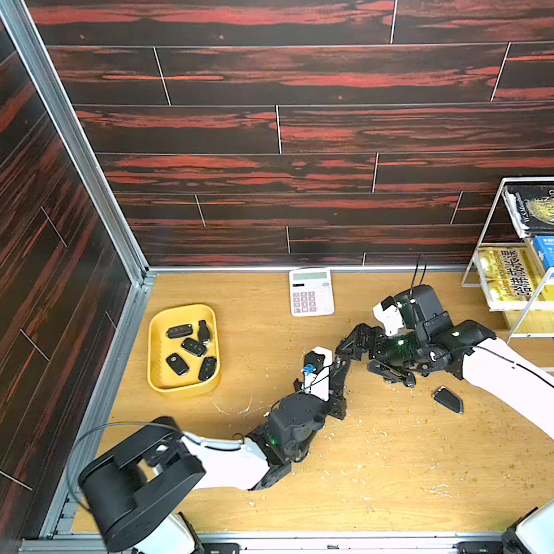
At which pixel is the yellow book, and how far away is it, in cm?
(511, 273), 96.0 cm
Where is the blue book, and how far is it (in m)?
(552, 252), 0.779 m
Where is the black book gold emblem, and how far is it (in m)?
(538, 209), 0.854 m
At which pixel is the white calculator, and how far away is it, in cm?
(312, 290), 116.0 cm
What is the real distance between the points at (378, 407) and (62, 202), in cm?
84.6
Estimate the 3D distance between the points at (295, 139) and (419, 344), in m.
0.552
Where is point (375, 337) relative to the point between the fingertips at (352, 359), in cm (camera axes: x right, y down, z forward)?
3.4, -5.0, -9.2
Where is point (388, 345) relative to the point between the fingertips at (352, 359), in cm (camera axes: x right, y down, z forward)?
5.6, -3.6, -9.8
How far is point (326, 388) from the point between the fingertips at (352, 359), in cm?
11.9
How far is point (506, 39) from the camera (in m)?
0.783
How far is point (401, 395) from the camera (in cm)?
98.3
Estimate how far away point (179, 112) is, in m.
0.887
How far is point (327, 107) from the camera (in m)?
0.873
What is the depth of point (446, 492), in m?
0.840
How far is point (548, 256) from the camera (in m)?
0.776
